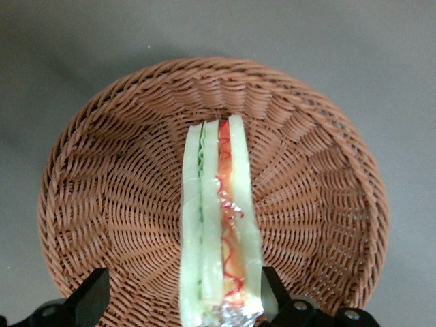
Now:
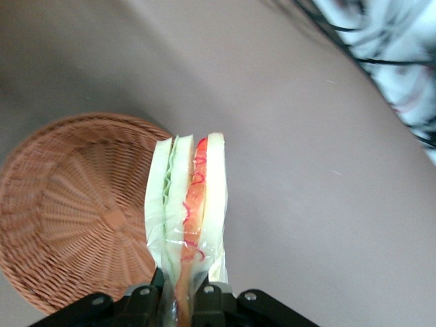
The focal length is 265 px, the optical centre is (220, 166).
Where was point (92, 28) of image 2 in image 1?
out of view
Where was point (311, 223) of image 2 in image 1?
out of view
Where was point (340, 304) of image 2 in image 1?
out of view
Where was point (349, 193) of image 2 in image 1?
out of view
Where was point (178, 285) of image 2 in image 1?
moved
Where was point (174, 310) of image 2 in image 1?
moved
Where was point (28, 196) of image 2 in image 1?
[85, 203]
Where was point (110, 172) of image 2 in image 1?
hidden
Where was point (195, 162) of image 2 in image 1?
moved
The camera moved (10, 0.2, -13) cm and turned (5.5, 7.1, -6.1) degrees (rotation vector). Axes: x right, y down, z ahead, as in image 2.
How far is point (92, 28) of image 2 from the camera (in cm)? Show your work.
Match in image 1: out of view, so can't triangulate
Estimated depth ≈ 35.9 cm
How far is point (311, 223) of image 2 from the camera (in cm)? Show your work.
Match in image 1: out of view, so can't triangulate
Estimated depth ≈ 41.7 cm
